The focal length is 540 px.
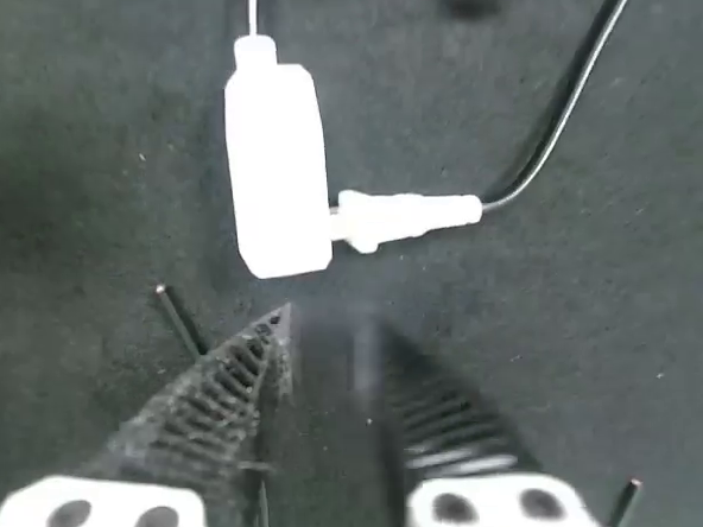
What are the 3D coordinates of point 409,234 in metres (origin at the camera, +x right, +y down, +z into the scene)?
(0.018, -0.009, 0.170)

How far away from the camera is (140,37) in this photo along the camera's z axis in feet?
0.466

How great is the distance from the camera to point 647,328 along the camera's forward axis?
0.210 m

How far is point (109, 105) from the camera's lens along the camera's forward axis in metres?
0.144

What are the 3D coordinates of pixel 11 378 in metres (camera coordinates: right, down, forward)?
(-0.099, 0.033, 0.156)

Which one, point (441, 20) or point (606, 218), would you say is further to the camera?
point (606, 218)

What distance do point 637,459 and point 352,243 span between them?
0.158m

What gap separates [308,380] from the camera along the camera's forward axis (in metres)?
0.179

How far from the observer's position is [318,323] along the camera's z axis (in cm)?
17.5

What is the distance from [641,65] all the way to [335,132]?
10.7cm

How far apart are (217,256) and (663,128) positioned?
15.7 centimetres

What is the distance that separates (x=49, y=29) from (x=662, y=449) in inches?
10.38

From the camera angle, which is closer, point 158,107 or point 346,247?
point 158,107

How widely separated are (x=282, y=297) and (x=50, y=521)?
4.04 inches

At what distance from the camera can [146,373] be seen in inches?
6.50

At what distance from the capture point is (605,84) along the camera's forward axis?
17.9 cm

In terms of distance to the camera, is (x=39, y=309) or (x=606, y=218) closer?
(x=39, y=309)

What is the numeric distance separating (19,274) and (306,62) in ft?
0.329

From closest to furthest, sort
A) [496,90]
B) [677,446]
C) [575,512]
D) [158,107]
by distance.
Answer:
[575,512] < [158,107] < [496,90] < [677,446]

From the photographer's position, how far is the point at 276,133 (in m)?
0.135

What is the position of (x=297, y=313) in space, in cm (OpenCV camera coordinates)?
(-1.7, 1.6, 17.3)

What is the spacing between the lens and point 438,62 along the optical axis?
0.535 ft

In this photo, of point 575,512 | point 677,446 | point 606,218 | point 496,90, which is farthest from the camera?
point 677,446
